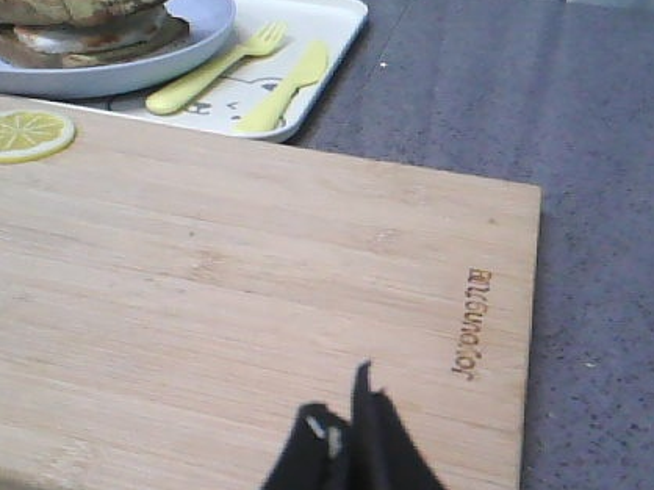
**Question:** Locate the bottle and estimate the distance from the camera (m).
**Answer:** I can't tell, because I don't see any bottle.

**Question:** Compute the norm of the vector from the point at 227,359 to the wooden cutting board at 197,298. (Unit: m) Tell me briefly.
**Answer:** Just about 0.039 m.

**Question:** Is the point at 310,93 less than 0.6 m out from the lens? Answer yes or no.
**Answer:** yes

